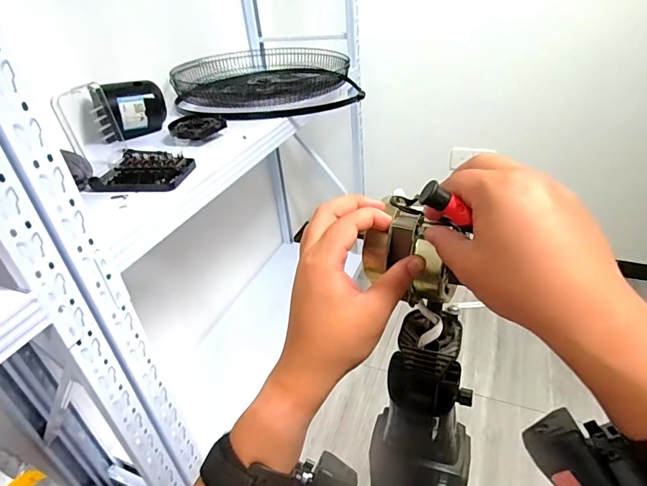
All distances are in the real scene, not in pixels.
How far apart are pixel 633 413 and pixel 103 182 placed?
0.786 metres

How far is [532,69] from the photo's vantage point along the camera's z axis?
166.6 centimetres

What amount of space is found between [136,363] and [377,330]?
1.731 ft

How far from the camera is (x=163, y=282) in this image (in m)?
1.326

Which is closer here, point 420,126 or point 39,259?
point 39,259

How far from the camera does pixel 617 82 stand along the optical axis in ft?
5.141

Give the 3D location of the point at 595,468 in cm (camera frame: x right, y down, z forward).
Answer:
(13.6, 11.3, 20.8)

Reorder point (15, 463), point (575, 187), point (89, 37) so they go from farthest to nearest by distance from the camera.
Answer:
point (575, 187) > point (89, 37) > point (15, 463)

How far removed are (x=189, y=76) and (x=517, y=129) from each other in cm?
133.9

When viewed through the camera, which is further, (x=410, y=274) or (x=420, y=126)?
(x=420, y=126)

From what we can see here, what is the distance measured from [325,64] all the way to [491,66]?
74.9 cm

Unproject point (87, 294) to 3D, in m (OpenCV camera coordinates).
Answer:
(-0.324, 0.070, 0.567)

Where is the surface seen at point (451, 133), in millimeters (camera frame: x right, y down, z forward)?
(574, -488, 1851)

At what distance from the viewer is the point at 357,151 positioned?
1576mm

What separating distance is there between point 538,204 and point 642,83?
1773 millimetres

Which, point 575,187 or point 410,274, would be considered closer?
point 410,274

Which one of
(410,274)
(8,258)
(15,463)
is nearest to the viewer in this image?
(410,274)

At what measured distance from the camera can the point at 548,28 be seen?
5.188 feet

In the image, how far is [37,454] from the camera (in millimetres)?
965

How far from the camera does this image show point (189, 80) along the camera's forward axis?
1.255 meters

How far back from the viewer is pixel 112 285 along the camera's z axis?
601 mm

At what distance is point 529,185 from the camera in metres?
0.225

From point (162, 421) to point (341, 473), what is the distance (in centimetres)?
55.9
